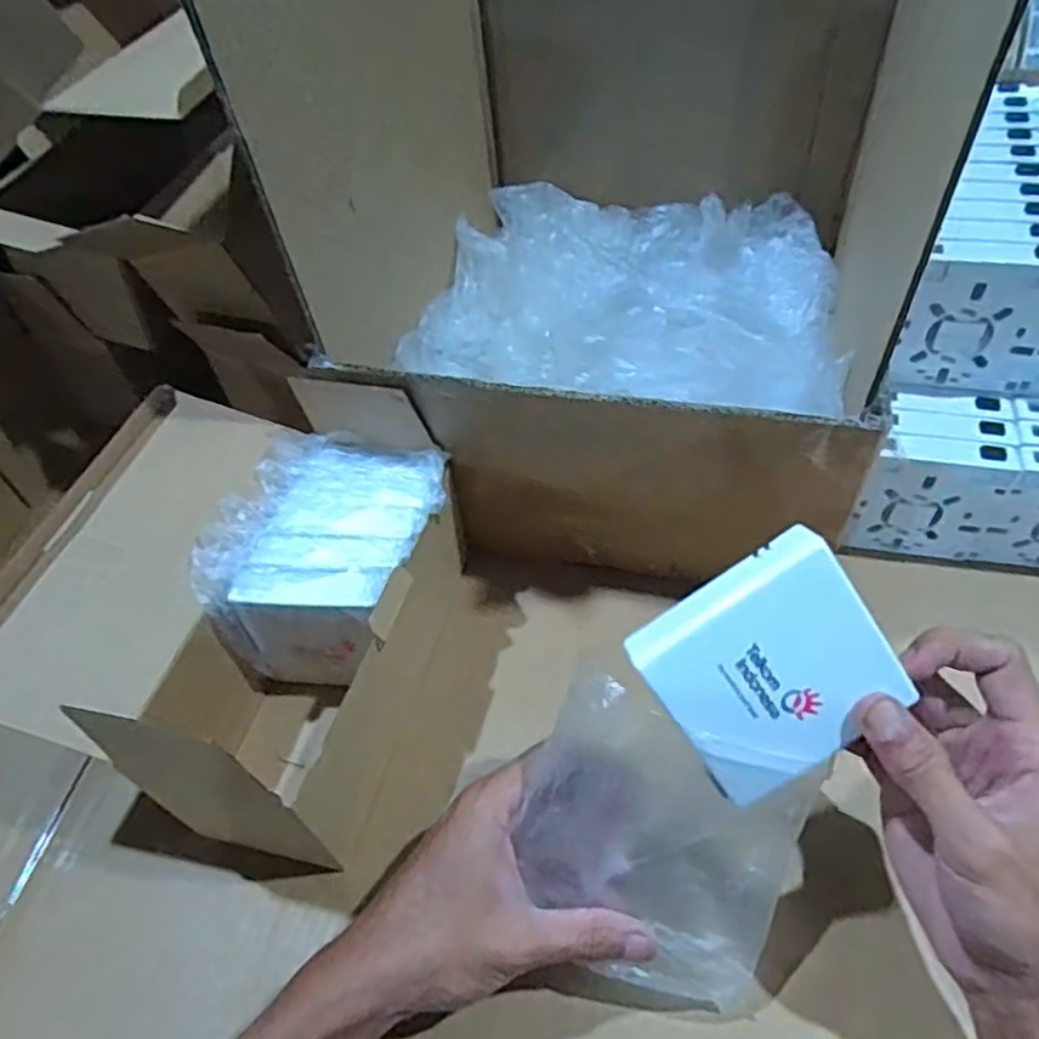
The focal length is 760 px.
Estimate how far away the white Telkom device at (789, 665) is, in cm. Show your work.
Edges: (679, 729), (864, 605)
Real size ≈ 9.0 cm
Size in the image = √((864 - 679)² + (729 - 605)²) = 223 px
Distance from the camera = focal length × real size / size in the image = 760 × 9.0 / 223 = 30.7 cm
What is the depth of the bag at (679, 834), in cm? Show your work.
Edges: (528, 774), (801, 882)
Real size ≈ 12.8 cm
Size in the image = √((801 - 528)² + (882 - 774)²) = 294 px
Distance from the camera = focal length × real size / size in the image = 760 × 12.8 / 294 = 33.1 cm
